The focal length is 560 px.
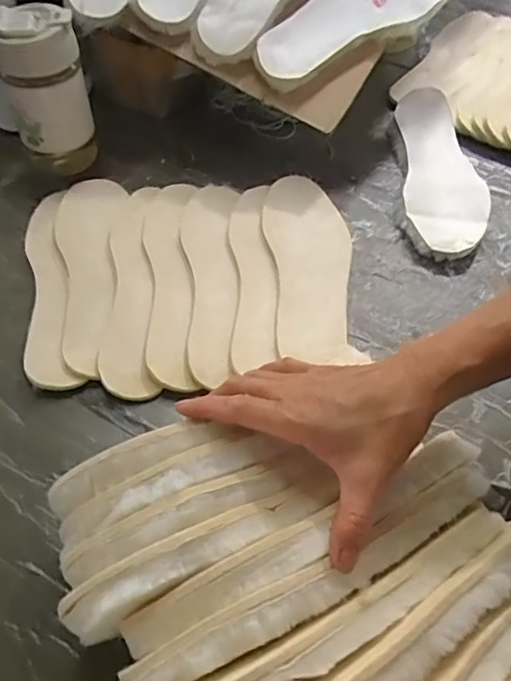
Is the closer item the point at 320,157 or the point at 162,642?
the point at 162,642

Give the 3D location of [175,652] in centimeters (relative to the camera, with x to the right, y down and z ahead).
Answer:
(-4.2, 16.4, 29.0)

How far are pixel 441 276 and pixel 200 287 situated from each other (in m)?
0.238

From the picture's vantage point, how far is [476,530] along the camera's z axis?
0.356m

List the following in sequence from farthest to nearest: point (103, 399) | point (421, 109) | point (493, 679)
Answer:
point (421, 109)
point (103, 399)
point (493, 679)

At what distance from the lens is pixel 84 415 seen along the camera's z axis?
46.3 cm

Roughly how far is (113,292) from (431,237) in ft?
1.042

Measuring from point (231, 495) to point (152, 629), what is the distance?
85 mm

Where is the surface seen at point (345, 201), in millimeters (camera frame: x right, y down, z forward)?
(99, -152, 621)

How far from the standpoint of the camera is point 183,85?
69.3cm

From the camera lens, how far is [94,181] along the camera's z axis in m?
0.605

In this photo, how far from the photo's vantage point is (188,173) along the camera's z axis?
25.47 inches

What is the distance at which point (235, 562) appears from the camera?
0.309 m

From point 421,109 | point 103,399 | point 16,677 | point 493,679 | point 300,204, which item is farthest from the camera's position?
point 421,109

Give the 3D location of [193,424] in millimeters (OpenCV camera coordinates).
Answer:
(-40, 54, 356)

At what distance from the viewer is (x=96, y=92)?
669mm

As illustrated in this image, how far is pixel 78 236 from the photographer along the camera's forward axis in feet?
1.787

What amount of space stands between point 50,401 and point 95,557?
0.182 m

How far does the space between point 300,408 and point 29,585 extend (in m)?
0.230

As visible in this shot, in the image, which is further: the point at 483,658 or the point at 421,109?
the point at 421,109

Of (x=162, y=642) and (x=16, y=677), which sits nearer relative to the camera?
(x=162, y=642)

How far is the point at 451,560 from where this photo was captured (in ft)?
1.114

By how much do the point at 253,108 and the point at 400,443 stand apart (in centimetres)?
51.8
